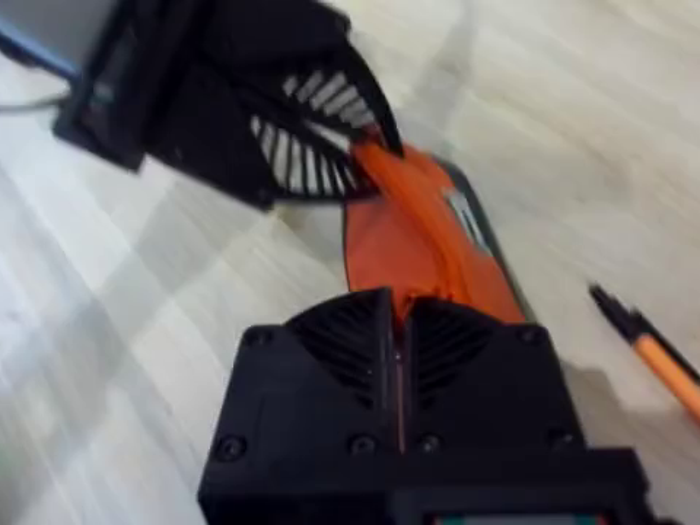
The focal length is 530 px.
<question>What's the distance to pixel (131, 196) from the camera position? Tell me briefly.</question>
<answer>42.3 cm from the camera.</answer>
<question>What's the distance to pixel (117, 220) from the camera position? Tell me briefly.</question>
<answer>42.2 cm from the camera.</answer>
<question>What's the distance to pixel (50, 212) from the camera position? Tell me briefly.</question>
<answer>45.5 cm from the camera.</answer>
